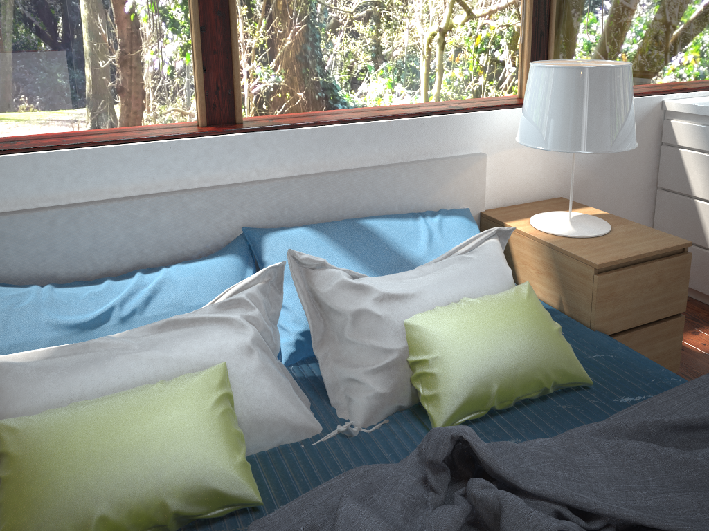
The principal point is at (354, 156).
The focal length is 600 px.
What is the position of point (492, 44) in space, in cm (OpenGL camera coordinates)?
(56, 45, -246)

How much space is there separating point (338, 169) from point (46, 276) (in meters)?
0.96

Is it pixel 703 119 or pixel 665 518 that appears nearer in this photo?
pixel 665 518

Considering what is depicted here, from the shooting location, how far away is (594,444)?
1170 millimetres

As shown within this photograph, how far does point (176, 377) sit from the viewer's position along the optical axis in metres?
1.36

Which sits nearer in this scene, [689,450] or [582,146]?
[689,450]

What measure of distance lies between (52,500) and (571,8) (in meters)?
2.46

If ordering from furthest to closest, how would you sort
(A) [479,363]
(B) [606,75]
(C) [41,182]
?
(B) [606,75] → (C) [41,182] → (A) [479,363]

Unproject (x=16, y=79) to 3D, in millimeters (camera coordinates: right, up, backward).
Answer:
(-990, 224, -1773)

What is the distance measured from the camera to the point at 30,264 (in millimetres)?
1719

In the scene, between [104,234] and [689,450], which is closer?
[689,450]

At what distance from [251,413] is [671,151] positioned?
2.23 m

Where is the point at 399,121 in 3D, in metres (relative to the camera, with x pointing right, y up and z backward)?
(0.16, 0.13, -2.18)

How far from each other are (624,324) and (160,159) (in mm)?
1558

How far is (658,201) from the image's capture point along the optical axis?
282 cm

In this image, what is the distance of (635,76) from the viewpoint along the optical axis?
2.84 metres

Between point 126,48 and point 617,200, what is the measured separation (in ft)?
7.09

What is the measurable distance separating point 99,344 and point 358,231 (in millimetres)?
857

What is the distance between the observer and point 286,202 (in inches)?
79.3

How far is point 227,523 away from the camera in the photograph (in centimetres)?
117

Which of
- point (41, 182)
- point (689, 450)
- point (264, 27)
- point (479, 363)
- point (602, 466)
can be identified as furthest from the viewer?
point (264, 27)

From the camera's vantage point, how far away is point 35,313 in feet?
4.96

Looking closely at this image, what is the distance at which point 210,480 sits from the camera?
1157mm
